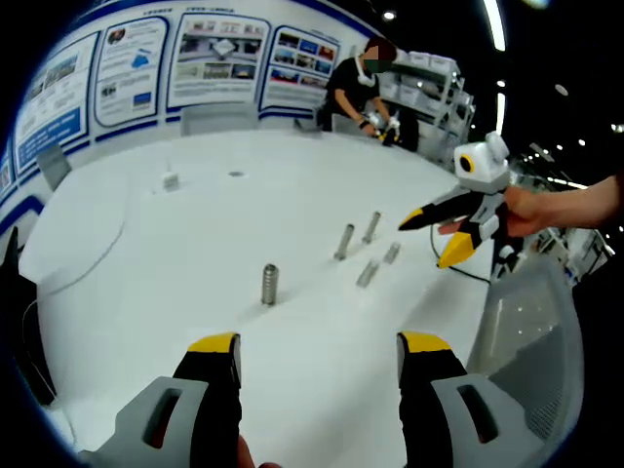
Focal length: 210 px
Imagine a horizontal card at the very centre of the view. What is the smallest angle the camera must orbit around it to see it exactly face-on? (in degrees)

54

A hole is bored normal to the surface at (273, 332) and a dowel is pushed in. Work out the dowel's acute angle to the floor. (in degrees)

90

